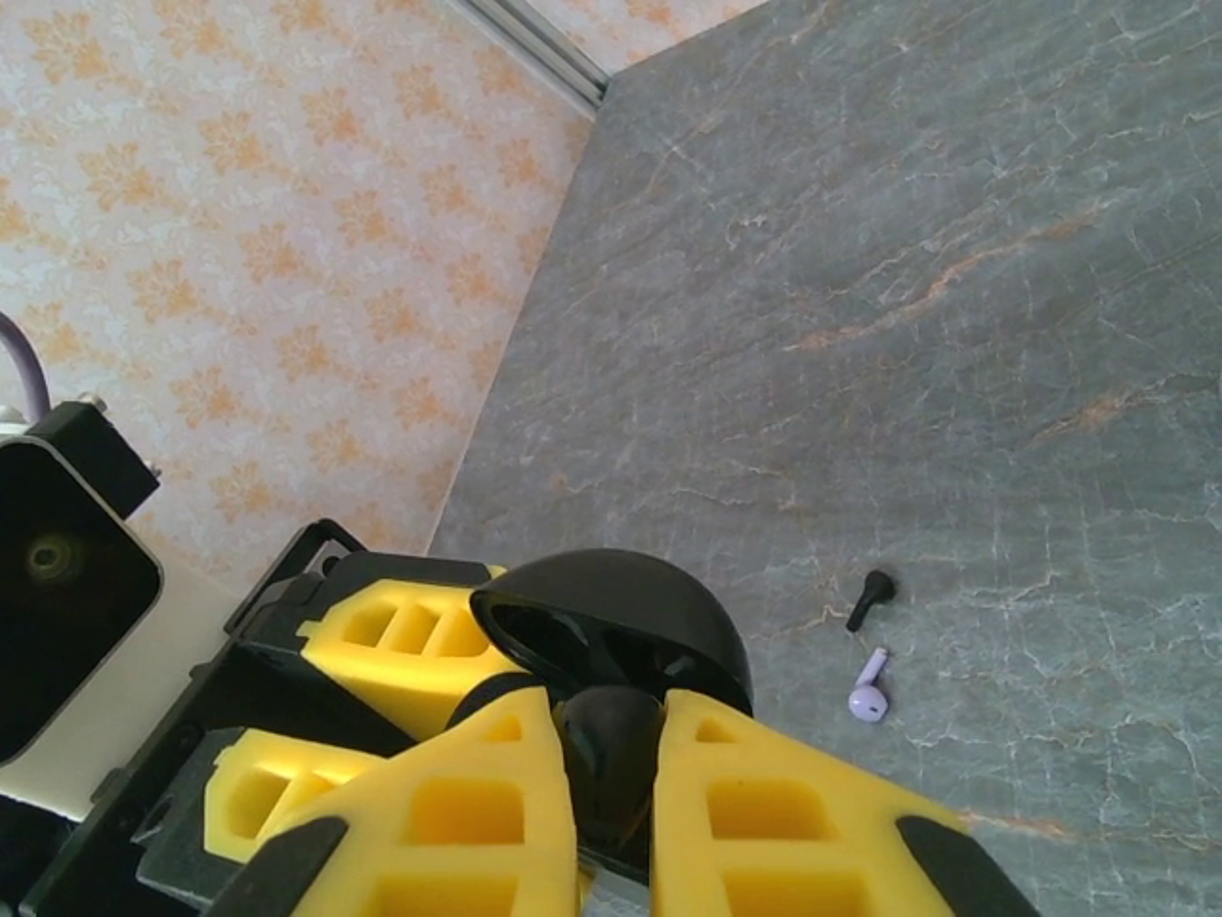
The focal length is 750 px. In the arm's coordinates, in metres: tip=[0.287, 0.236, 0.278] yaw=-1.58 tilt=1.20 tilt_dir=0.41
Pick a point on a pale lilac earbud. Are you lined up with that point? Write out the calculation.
Pale lilac earbud: at (869, 692)
Where the gripper would land if lowered straight down: (1198, 847)
Offset right in the picture ≈ -0.101 m
Offset up in the picture ≈ 0.067 m
Picture right, in the arm's axes = (cos(yaw), sin(yaw)) = (cos(-1.58), sin(-1.58)) = (-0.009, -1.000)
Picture up, in the arm's axes = (-sin(yaw), cos(yaw)) = (1.000, -0.009)
Move = offset right × picture right + offset up × picture up = -0.101 × (-0.009, -1.000) + 0.067 × (1.000, -0.009) = (0.068, 0.100) m
New position = tip + move = (0.287, 0.236) + (0.068, 0.100) = (0.355, 0.336) m
Distance to move = √(0.068² + 0.100²) = 0.121 m
Lined up (within 0.02 m)? 0.121 ≥ 0.02, so no
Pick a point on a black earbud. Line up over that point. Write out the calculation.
Black earbud: at (879, 587)
Where the gripper would land if lowered straight down: (1198, 847)
Offset right in the picture ≈ -0.086 m
Offset up in the picture ≈ 0.113 m
Picture right, in the arm's axes = (cos(yaw), sin(yaw)) = (cos(-1.58), sin(-1.58)) = (-0.009, -1.000)
Picture up, in the arm's axes = (-sin(yaw), cos(yaw)) = (1.000, -0.009)
Move = offset right × picture right + offset up × picture up = -0.086 × (-0.009, -1.000) + 0.113 × (1.000, -0.009) = (0.114, 0.085) m
New position = tip + move = (0.287, 0.236) + (0.114, 0.085) = (0.401, 0.321) m
Distance to move = √(0.114² + 0.085²) = 0.142 m
Lined up before moving (within 0.02 m)? 0.142 ≥ 0.02, so no
